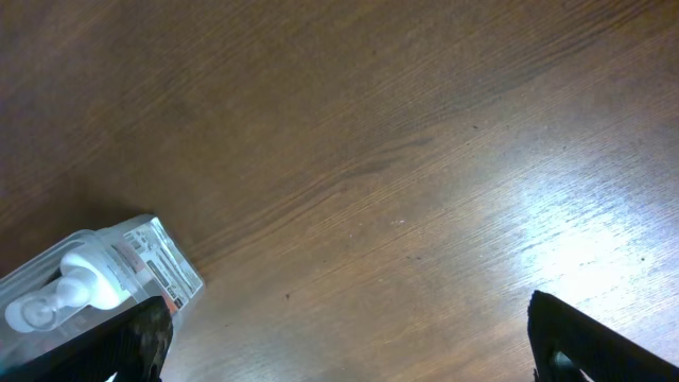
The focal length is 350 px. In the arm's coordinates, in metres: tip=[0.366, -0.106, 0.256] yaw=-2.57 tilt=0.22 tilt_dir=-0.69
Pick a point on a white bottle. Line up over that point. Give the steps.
White bottle: pixel (88, 285)
Where the gripper would land: (355, 169)
Gap right in the picture ≈ -0.219 m
Gap up in the picture ≈ -0.087 m
Picture right, in the arm's axes = (cos(yaw), sin(yaw)) = (cos(-2.57), sin(-2.57)) = (-0.841, -0.541)
Picture up, in the arm's axes = (-sin(yaw), cos(yaw)) = (0.541, -0.841)
Move = gap right · picture right + gap up · picture up = -0.219 · (-0.841, -0.541) + (-0.087) · (0.541, -0.841) = (0.137, 0.192) m
New position = tip + move = (0.366, -0.106) + (0.137, 0.192) = (0.503, 0.086) m
Distance to move = √(0.137² + 0.192²) = 0.236 m
Lined up before the move (within 0.02 m)? 0.236 ≥ 0.02, so no
